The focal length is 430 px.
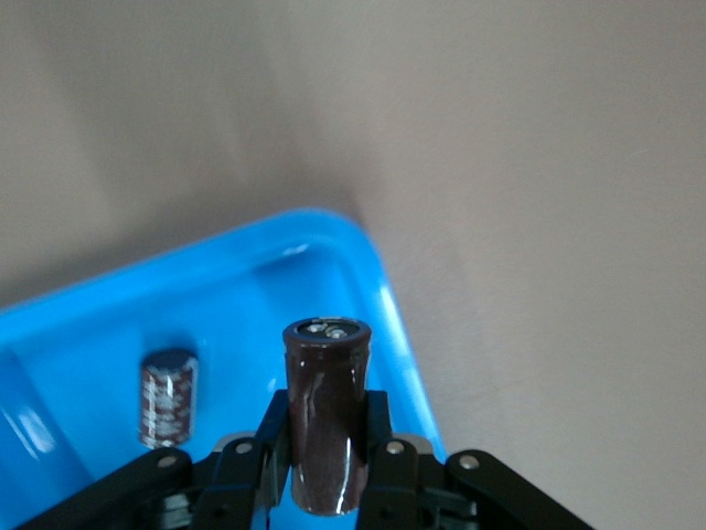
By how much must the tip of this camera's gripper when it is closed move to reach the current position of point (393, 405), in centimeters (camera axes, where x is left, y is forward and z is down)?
(-3.1, 7.7, 1.5)

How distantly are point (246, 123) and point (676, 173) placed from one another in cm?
22.6

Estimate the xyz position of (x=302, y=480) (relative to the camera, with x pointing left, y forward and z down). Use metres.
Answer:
(0.017, 0.138, 0.069)

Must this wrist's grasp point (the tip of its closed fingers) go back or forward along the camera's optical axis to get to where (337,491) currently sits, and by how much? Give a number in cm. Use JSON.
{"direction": "back", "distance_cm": 2.8}

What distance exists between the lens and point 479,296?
0.786 feet

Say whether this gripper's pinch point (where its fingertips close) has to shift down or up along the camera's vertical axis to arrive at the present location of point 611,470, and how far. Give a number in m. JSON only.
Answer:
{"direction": "down", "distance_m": 0.069}

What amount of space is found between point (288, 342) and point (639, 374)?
23.1 cm

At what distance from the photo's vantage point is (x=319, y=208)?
224 mm

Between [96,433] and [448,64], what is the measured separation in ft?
0.941

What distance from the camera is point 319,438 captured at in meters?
0.134

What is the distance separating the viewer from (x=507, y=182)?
0.731ft

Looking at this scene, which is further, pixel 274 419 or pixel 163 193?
pixel 163 193

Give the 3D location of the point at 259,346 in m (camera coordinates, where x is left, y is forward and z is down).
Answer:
(0.054, 0.239, 0.043)

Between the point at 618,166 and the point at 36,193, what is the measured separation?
0.301 m

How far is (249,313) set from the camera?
233 mm

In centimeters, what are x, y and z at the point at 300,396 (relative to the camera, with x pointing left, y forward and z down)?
(1.8, 13.5, 4.0)

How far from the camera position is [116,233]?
0.223 metres

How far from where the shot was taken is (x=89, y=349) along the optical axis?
23.9 cm

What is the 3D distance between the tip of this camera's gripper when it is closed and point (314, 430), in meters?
0.033

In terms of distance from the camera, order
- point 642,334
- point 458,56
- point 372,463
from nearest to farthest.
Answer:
point 372,463
point 458,56
point 642,334

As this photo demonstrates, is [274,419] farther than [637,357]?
No

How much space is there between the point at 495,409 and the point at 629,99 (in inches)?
7.26

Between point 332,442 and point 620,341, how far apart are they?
200 mm

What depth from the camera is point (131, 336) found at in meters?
0.237

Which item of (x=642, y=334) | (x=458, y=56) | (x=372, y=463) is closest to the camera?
(x=372, y=463)

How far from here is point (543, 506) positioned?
0.307 feet

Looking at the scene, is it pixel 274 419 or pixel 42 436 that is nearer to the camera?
pixel 274 419
